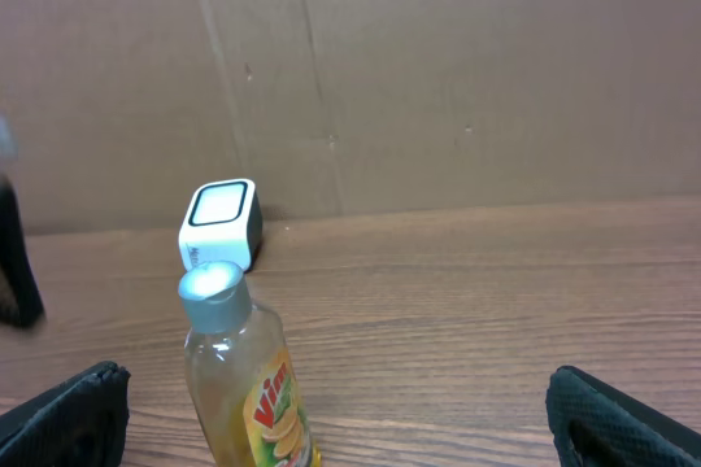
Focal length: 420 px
Q: Identify whether the bottle is left or right of the gripper in the image.
A: left
Q: how far till the fingertips are even with the bottle
(Unit: m)
A: 0.083 m
